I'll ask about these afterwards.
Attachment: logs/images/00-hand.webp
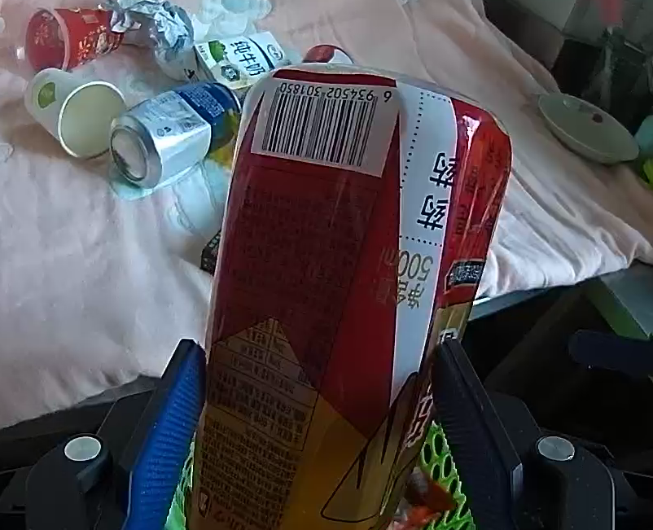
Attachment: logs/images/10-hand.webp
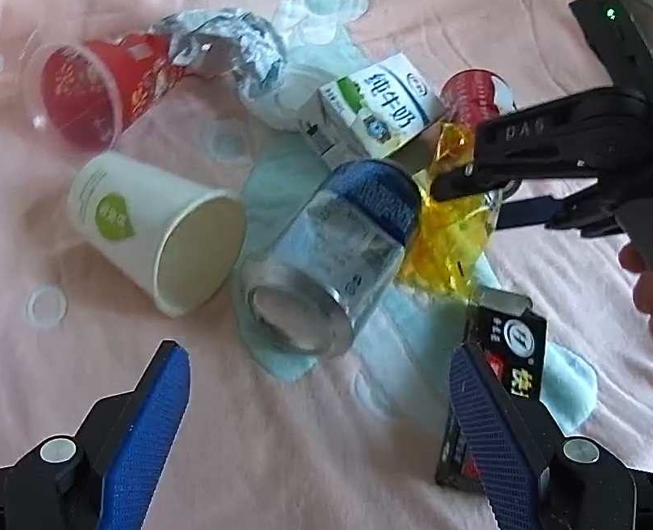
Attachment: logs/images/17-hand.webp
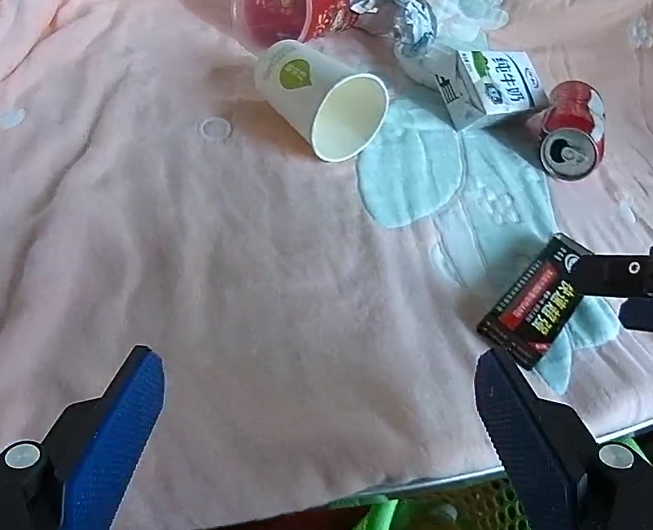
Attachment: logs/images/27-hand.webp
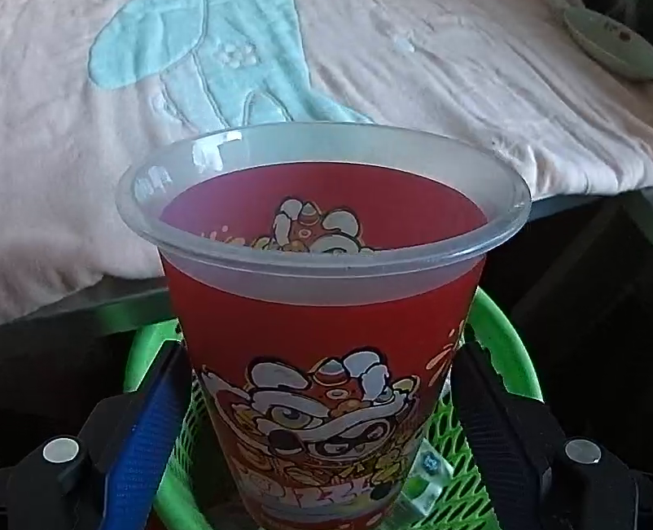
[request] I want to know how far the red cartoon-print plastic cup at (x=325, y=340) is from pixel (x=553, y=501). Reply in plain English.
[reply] About 4.8cm.
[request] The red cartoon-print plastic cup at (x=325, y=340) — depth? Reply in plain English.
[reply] It's about 8.6cm away.
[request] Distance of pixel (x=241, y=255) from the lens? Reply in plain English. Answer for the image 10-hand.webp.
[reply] Around 29.7cm.
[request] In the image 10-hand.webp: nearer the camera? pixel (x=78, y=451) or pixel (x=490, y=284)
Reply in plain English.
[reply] The closer one is pixel (x=78, y=451).
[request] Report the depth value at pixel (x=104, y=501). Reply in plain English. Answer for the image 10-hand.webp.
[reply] It's about 6.8cm away.
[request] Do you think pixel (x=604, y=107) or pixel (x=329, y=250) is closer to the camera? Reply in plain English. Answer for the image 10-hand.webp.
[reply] Pixel (x=604, y=107).
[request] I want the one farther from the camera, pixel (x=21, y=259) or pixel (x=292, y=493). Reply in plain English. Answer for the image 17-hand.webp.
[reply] The more distant is pixel (x=21, y=259).
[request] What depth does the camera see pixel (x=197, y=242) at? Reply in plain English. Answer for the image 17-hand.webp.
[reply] Around 28.0cm.
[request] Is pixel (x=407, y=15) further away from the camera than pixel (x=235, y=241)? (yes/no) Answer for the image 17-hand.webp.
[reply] Yes
